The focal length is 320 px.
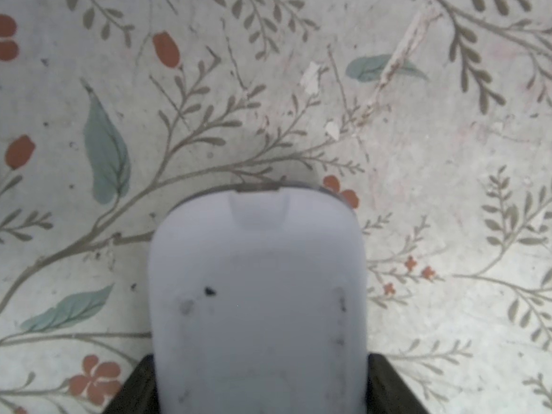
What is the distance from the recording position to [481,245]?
10.2 cm

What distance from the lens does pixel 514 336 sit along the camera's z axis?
0.108 meters

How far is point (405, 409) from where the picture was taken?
0.247 feet

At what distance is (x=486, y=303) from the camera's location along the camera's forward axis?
0.105m

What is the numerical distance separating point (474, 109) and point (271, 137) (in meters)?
0.061

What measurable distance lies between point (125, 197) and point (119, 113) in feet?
0.072

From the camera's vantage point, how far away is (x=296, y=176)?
0.093 m

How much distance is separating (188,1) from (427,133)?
3.00 inches

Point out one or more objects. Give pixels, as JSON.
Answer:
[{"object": "white mouse", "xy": [259, 301]}]

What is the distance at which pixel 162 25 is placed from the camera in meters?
0.083

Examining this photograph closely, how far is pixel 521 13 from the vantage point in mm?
93

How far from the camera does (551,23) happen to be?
9.5cm

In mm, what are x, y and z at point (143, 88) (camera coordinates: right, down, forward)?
(-37, -31, 84)

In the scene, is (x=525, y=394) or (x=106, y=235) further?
(x=525, y=394)

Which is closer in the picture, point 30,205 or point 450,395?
point 30,205

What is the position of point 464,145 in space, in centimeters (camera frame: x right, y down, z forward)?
(5.6, -1.7, 9.7)

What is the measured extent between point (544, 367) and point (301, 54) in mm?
121

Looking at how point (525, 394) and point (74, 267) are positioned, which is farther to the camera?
point (525, 394)
